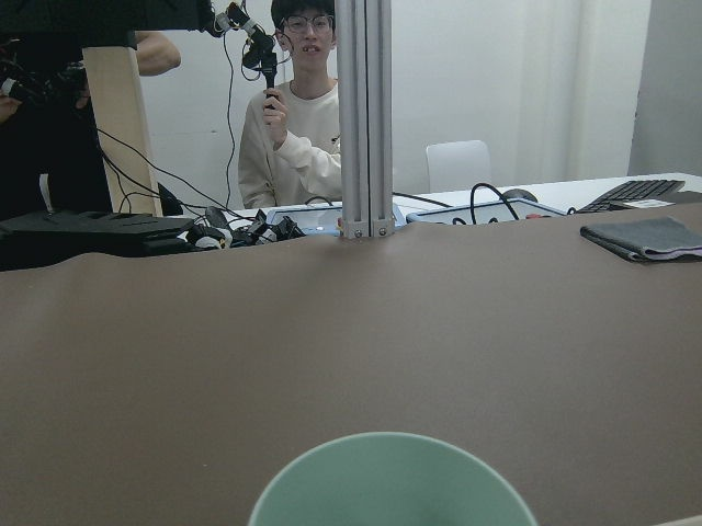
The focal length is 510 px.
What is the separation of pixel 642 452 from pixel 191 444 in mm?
257

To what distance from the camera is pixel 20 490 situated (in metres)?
0.271

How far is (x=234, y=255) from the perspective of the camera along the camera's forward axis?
634 mm

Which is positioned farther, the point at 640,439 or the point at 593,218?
the point at 593,218

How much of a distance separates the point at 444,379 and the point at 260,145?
55.44 inches

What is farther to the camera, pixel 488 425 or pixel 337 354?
pixel 337 354

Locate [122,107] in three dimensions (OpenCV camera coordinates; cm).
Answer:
(-51.0, -35.2, 113.4)

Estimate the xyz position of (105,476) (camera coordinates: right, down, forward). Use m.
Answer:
(-0.136, 0.116, 0.281)

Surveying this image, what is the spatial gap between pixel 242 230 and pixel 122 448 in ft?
2.119

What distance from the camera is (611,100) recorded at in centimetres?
228.2

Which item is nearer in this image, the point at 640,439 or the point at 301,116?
the point at 640,439

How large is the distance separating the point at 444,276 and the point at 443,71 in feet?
7.663

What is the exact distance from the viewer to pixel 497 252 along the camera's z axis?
2.007ft

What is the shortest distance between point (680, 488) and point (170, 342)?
36.5 centimetres

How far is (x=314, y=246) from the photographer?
0.656 metres

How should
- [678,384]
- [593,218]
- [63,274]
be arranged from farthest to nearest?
[593,218]
[63,274]
[678,384]

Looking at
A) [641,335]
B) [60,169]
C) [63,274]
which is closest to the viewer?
[641,335]

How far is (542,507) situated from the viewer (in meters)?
0.248

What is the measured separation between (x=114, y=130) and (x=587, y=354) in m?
1.098

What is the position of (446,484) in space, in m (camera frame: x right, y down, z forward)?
(0.038, 0.087, 0.203)

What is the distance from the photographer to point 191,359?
1.309 feet

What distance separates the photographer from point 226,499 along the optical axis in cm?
26.1

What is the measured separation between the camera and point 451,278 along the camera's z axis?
53.6cm
